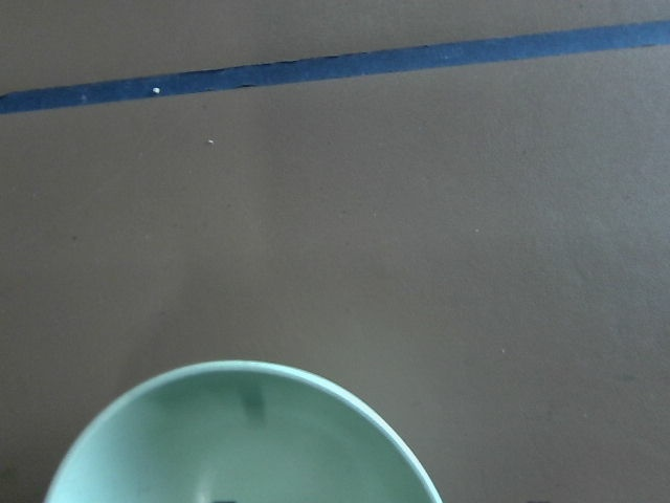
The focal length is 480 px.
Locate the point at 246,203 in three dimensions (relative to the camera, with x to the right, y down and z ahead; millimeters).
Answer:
(-39, -20, 212)

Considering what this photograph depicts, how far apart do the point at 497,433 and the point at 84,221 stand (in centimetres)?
20.1

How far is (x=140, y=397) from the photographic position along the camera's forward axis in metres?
0.16

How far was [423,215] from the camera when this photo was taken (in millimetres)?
204

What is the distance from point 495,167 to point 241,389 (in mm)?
134

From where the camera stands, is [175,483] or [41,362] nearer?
[175,483]

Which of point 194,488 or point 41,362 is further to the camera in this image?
point 41,362

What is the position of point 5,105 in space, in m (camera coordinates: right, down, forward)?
(-0.154, -0.068, 0.225)

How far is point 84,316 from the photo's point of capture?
8.54 inches

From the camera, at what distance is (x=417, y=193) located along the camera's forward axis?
0.20 metres

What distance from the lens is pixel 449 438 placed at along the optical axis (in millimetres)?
199

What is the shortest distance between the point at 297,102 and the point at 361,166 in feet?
0.13

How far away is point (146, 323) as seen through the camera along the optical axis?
21.4 cm

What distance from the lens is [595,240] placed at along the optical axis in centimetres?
19.6

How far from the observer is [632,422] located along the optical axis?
0.19 m

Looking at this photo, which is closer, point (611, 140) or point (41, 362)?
point (611, 140)

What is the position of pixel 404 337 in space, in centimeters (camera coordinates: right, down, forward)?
(2.9, 3.7, 20.3)

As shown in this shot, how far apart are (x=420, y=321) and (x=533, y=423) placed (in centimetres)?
6.1

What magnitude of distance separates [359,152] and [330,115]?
2.1 centimetres

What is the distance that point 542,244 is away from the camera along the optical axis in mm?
198

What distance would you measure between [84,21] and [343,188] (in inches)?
5.67
